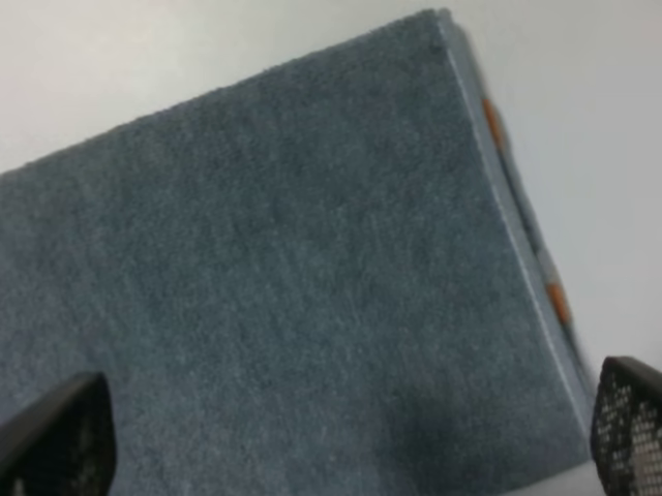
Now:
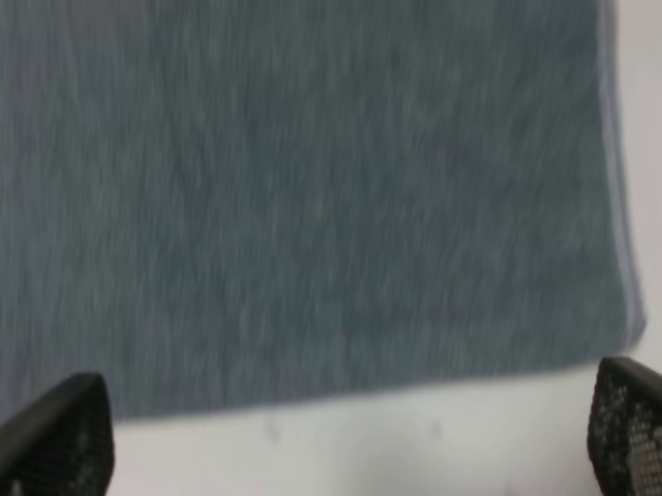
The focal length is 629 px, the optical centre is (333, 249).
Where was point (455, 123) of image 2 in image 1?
[353, 260]
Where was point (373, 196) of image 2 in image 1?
[288, 349]
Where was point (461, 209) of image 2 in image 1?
[381, 344]
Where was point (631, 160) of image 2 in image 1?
[553, 253]
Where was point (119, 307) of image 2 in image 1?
out of view
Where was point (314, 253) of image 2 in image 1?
[241, 418]
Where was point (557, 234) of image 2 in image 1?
[486, 350]
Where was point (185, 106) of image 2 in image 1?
[82, 301]
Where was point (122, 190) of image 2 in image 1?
[40, 394]
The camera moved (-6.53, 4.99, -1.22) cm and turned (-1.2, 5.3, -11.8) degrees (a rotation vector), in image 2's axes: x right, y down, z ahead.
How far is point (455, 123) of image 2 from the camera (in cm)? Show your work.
Same point in image 1: (353, 260)
Lens distortion: small
Without the rotation = (353, 260) rotated by (1.2, -5.3, 11.8) degrees = (294, 245)
Parallax in x = 294 - 455 = -161 px
Pixels from centre = 294 - 333 = -39 px
Depth = (focal length * move right - pixels from centre * move ahead) / parallax = (629 * (-6.53) - (-39) * (-1.22)) / (-161) = (-4107.37 - 47.58) / (-161) = -4154.95 / (-161) = 25.8 cm
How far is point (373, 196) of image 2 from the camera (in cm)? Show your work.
Same point in image 1: (288, 349)
Lens distortion: small
Without the rotation = (288, 349) rotated by (1.2, -5.3, 11.8) degrees = (211, 319)
Parallax in x = 211 - 373 = -162 px
Pixels from centre = 211 - 333 = -122 px
Depth = (focal length * move right - pixels from centre * move ahead) / parallax = (629 * (-6.53) - (-122) * (-1.22)) / (-162) = (-4107.37 - 148.84) / (-162) = -4256.21 / (-162) = 26.3 cm
